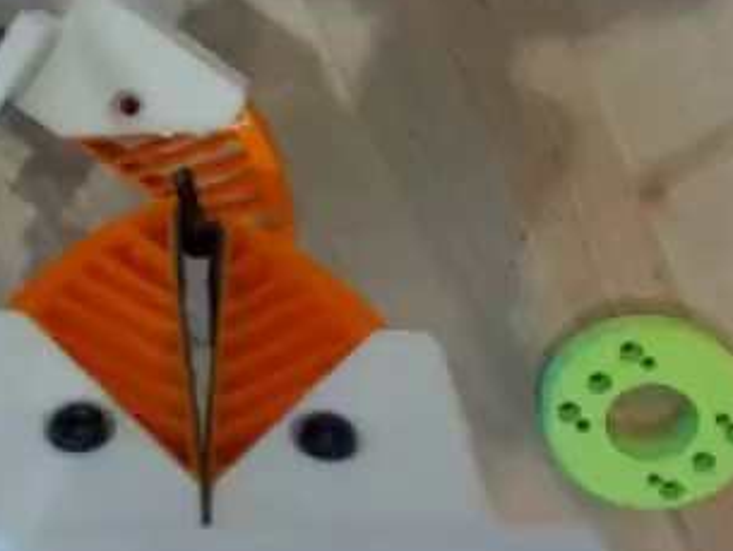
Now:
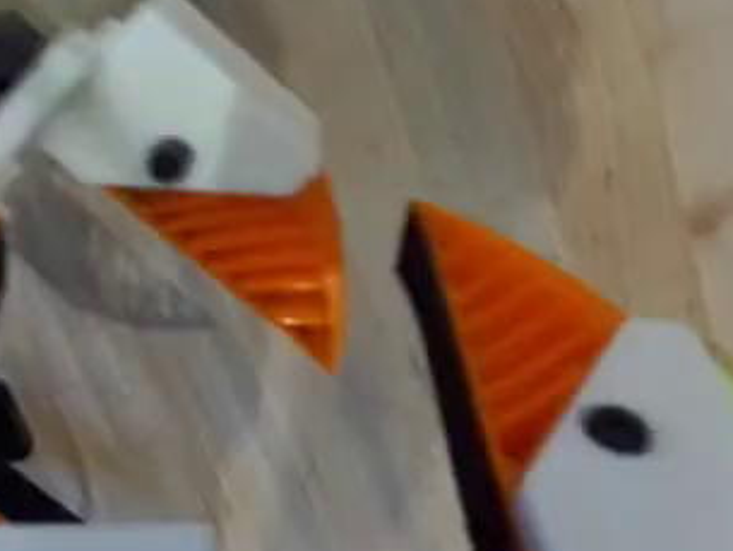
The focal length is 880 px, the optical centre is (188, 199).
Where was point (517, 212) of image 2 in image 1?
[481, 200]
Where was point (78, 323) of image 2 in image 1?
hidden
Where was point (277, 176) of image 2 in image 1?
[214, 113]
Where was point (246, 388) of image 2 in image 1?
hidden
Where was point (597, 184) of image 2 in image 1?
[548, 164]
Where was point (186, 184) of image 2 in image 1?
[142, 128]
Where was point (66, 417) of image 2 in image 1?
hidden
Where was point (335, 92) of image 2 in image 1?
[302, 108]
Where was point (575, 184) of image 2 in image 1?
[528, 167]
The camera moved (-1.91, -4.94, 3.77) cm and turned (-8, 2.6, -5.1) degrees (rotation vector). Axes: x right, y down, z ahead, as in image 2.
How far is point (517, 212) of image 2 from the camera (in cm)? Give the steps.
Match in image 1: (481, 200)
Lens distortion: small
Without the rotation = (481, 200) rotated by (8, -2.6, 5.1) degrees = (444, 102)
Disparity in y = 102 - 212 = -110 px
Pixels from centre = 102 - 199 = -97 px
Depth = (focal length × move down - pixels from centre × move ahead) / disparity = (880 × (-4.94) - (-97) × 3.77) / (-110) = (-4347.2 - (-365.69)) / (-110) = -3981.51 / (-110) = 36.2 cm
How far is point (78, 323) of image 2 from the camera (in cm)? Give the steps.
Match in image 1: hidden, so can't triangulate
Depth by eye ≈ 41.9 cm
